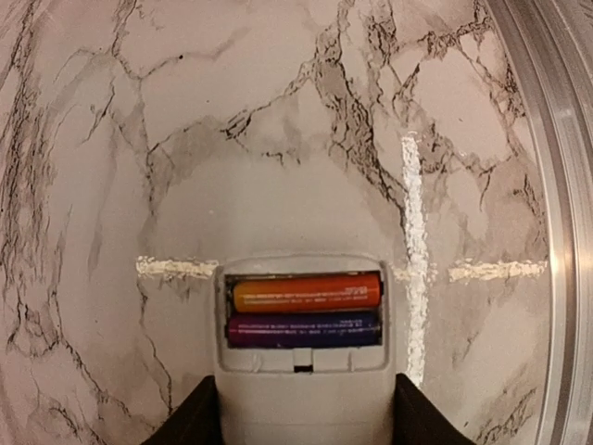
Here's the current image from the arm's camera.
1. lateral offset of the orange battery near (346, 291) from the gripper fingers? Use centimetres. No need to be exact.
1 centimeter to the right
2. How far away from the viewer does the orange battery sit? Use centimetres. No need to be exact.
8 centimeters
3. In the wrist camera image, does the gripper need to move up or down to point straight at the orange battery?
up
